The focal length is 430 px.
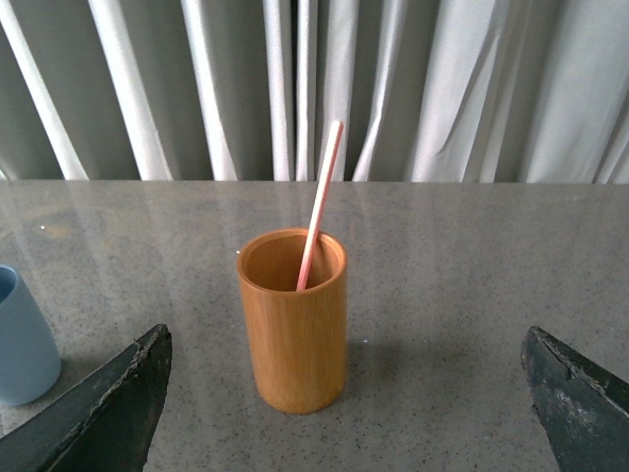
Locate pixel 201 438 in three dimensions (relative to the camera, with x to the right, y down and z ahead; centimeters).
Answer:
(-8.7, 15.7, 32.4)

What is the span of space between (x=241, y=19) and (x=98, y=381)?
627 mm

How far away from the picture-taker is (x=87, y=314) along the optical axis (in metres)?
0.446

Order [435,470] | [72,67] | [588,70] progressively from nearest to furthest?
[435,470], [588,70], [72,67]

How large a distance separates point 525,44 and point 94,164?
0.698 m

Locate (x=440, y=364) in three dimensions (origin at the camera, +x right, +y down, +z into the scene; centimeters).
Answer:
(11.4, 11.7, 38.2)

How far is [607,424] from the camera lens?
0.074m

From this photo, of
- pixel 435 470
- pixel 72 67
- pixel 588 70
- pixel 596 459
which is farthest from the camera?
pixel 72 67

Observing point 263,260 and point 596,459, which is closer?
point 596,459

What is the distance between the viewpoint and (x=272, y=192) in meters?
0.675

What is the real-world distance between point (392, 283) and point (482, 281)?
10.3 cm

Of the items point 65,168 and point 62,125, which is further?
point 65,168

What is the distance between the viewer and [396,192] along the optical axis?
2.183 feet

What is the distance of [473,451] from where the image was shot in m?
0.314

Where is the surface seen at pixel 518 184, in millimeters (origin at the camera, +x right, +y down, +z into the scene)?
(327, -82, 678)

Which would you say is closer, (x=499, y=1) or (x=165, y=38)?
(x=499, y=1)

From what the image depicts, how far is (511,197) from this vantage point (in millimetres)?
645

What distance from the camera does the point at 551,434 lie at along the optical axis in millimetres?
89

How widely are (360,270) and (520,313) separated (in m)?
0.178

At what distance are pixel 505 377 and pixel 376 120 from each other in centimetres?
40.5

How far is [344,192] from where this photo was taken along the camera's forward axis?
2.194 feet

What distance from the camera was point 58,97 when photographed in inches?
25.50

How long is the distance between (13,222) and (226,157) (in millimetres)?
326
